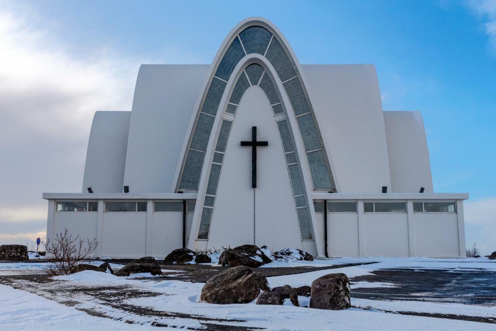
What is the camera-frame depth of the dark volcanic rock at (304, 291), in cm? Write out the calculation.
Edge pixels: (295, 288), (311, 288)
Actual size across the line of sight ≈ 24.2 cm
Size in the image = 311 - 295 = 16 px
Focal length ≈ 460 px
Distance = focal length * actual size / size in the image = 460 * 24.2 / 16 = 695.8 cm
